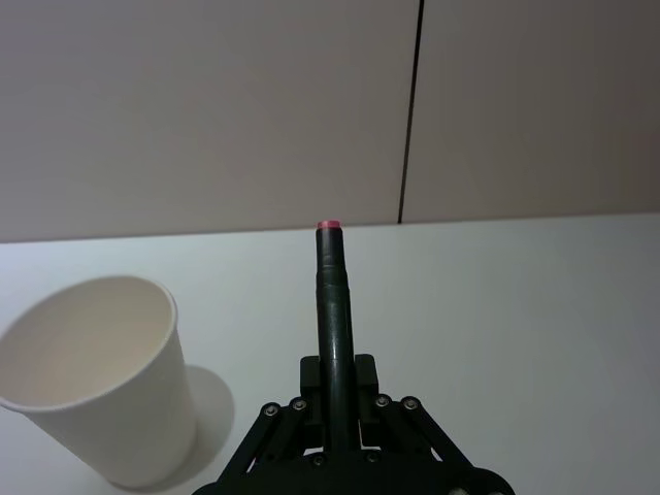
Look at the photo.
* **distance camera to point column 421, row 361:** 33.6 centimetres
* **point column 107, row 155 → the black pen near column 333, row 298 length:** 37.9 centimetres
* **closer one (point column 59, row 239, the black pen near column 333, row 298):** the black pen near column 333, row 298
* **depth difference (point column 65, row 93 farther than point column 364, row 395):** 24.6 centimetres
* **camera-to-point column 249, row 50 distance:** 38.0 centimetres
